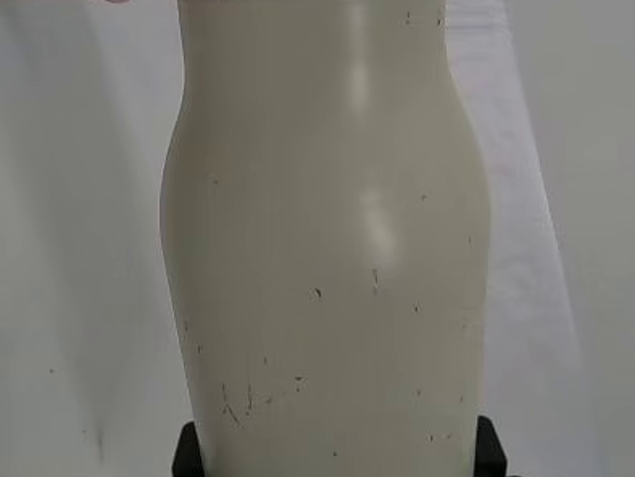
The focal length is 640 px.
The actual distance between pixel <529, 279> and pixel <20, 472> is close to 425 millimeters.
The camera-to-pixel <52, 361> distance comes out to 253 millimeters.
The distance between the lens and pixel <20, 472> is 222 millimeters.
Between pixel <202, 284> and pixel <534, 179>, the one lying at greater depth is pixel <534, 179>.
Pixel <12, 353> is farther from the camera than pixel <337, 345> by 110 millimeters.
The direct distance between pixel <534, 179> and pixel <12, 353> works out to 472 millimeters.
